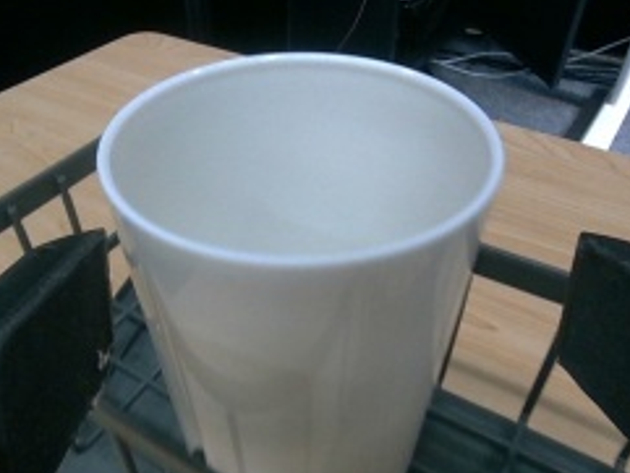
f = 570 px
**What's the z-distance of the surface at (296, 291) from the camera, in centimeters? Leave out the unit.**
8.2

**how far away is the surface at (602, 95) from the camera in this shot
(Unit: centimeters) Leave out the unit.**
173.3

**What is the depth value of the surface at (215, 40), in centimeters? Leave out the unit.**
139.4

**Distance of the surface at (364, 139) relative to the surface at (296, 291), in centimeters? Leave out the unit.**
6.5

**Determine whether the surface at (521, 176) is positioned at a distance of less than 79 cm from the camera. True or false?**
true

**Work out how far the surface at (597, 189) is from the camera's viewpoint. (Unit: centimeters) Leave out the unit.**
35.3

